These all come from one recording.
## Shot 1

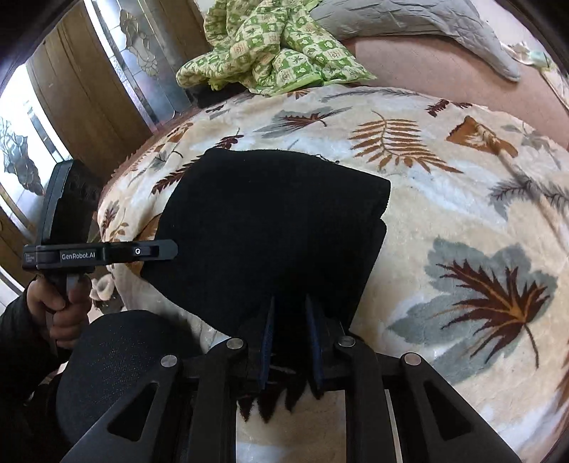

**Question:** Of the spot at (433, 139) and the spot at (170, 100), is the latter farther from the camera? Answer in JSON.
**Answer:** {"result": true}

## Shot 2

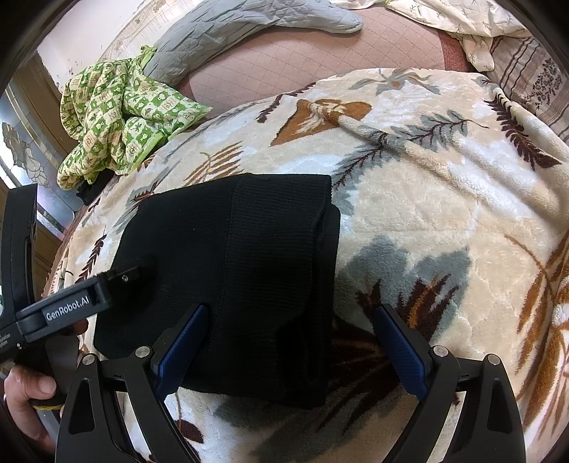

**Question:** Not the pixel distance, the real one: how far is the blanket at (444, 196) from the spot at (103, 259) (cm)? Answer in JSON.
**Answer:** {"result_cm": 44.2}

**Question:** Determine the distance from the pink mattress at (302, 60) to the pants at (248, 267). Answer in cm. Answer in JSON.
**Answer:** {"result_cm": 48.0}

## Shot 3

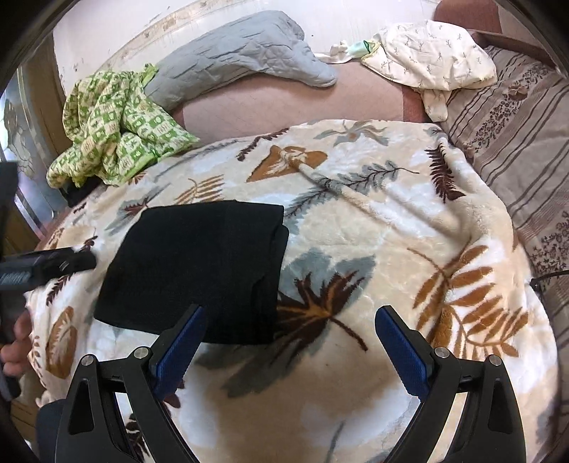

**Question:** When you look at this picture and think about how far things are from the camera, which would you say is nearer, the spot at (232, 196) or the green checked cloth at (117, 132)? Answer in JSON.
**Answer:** {"result": "spot at (232, 196)"}

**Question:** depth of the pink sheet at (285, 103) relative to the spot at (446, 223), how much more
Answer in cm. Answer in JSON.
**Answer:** {"result_cm": 29.3}

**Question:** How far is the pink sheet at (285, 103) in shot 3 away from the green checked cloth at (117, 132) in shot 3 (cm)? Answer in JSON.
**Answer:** {"result_cm": 49.4}

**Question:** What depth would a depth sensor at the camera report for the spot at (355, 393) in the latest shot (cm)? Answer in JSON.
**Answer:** {"result_cm": 12.3}

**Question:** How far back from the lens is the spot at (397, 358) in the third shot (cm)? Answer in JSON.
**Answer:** {"result_cm": 7.9}

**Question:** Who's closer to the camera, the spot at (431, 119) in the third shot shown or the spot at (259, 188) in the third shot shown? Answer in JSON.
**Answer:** {"result": "spot at (259, 188) in the third shot shown"}

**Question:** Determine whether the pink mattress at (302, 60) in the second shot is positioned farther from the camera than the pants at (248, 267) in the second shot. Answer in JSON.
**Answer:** {"result": true}

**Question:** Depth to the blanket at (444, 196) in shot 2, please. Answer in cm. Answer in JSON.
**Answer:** {"result_cm": 13.0}

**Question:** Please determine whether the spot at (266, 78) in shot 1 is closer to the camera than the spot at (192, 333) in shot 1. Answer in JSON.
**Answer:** {"result": false}

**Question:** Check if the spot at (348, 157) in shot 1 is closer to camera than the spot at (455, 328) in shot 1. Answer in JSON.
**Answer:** {"result": false}

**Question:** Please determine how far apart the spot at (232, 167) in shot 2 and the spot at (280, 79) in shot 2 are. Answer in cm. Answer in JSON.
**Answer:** {"result_cm": 32.1}

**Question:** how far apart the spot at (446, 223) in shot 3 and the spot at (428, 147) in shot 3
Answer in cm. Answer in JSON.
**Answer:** {"result_cm": 23.7}

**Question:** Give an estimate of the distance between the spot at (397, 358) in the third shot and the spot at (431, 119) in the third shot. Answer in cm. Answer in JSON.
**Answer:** {"result_cm": 62.3}

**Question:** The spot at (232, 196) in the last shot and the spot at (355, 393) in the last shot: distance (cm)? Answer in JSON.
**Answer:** {"result_cm": 29.3}

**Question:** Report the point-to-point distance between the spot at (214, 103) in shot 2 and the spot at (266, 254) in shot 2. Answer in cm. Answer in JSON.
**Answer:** {"result_cm": 54.8}

